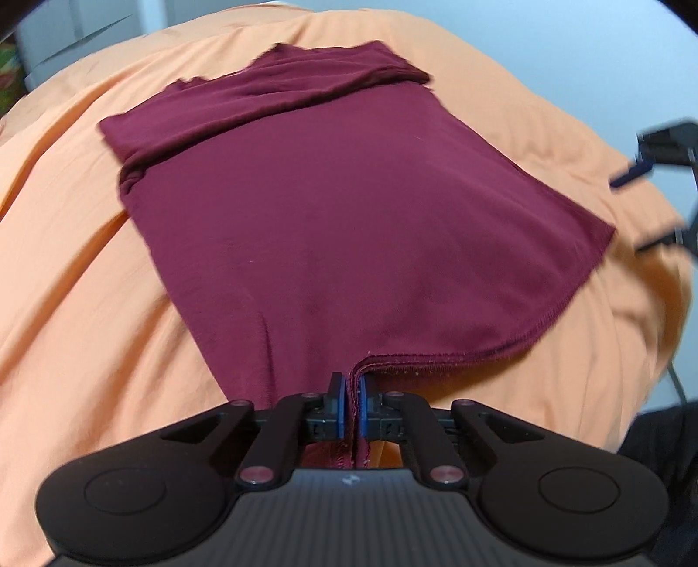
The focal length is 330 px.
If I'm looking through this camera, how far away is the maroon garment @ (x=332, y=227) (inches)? Approximately 9.6 in
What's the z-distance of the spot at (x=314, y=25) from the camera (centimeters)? Approximately 47.6 cm
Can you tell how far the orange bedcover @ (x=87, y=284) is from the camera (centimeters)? Approximately 20.9 cm
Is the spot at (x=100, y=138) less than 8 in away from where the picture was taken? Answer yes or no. No
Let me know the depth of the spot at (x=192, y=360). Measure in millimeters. Approximately 206 mm
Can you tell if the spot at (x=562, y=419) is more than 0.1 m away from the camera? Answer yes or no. Yes
